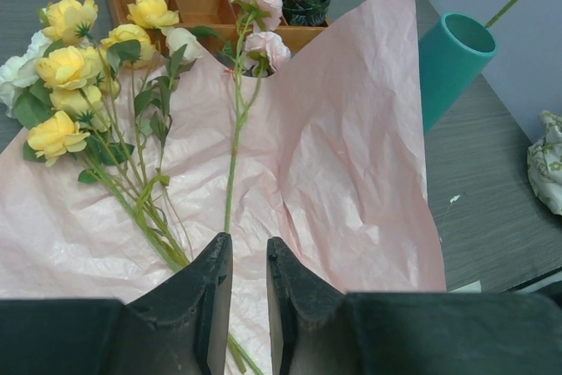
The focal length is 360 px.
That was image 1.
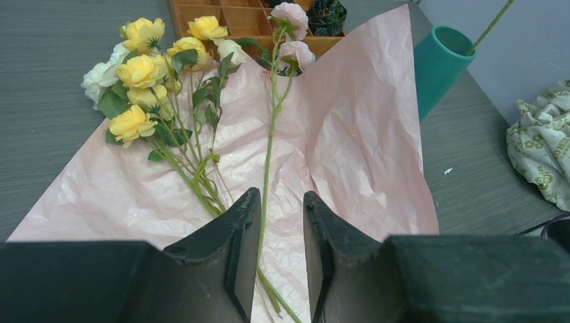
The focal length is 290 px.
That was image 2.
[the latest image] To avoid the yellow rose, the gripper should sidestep right.
